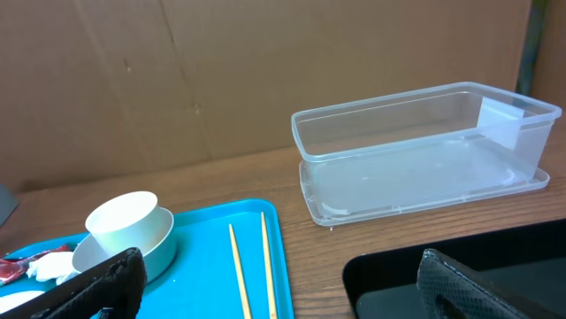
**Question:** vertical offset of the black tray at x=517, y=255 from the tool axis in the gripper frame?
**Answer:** down by 5.1in

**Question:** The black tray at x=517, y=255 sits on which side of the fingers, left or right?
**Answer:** right

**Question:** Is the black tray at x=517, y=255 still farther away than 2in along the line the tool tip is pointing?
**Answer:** yes

